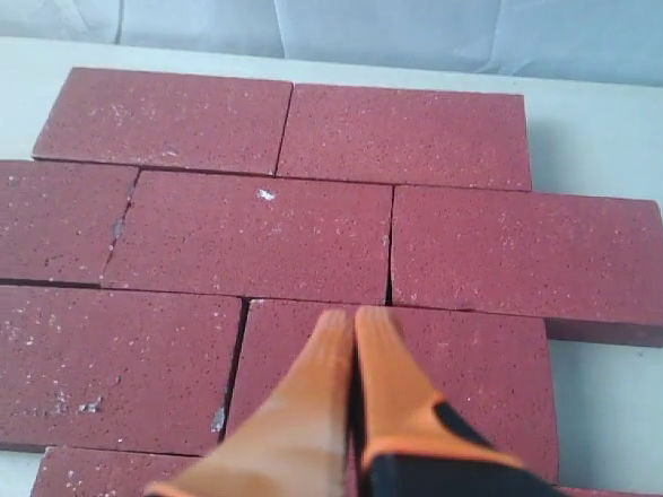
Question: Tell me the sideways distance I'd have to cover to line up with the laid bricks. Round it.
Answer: left by 0.09 m

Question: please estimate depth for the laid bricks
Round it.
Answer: 0.49 m

